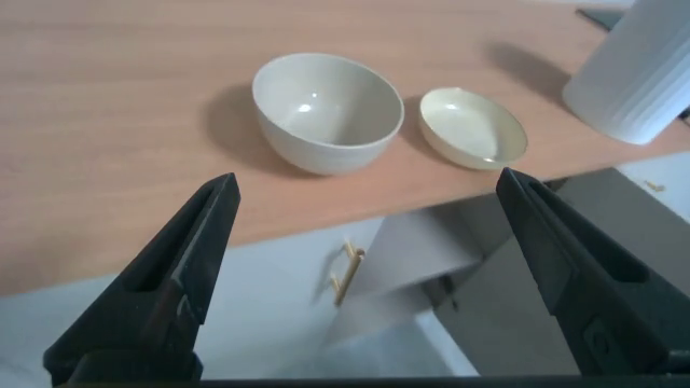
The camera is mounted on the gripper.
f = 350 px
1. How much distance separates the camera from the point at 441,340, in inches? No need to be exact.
Estimated at 42 inches.
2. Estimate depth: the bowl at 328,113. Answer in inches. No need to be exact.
About 15 inches.
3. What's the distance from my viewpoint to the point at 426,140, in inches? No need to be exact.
Somewhere near 15 inches.
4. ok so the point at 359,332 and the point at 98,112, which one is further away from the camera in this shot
That's the point at 359,332.
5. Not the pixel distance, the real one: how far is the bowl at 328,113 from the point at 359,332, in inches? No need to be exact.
~26 inches
